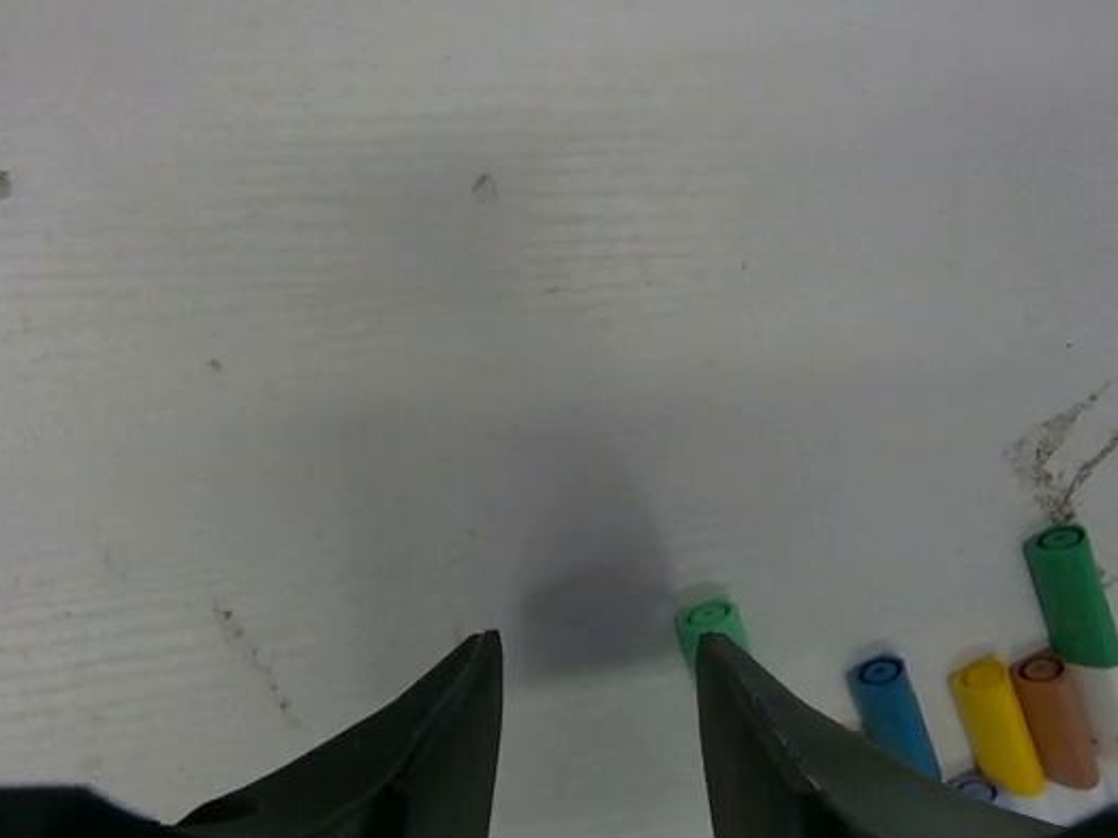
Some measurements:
open gripper how much for the yellow cap near (984, 693)? Roughly is fine.
Answer: 1 centimeter
longest dimension the green cap near (1065, 571)
Roughly is fine.
Answer: 3 centimeters
how big is the yellow cap near (984, 693) lengthwise
Roughly is fine.
Answer: 3 centimeters
Report the point-to-point distance between the mid-green cap near (708, 614) and the green cap near (1065, 571). Roughly is fine.
Answer: 8 centimeters
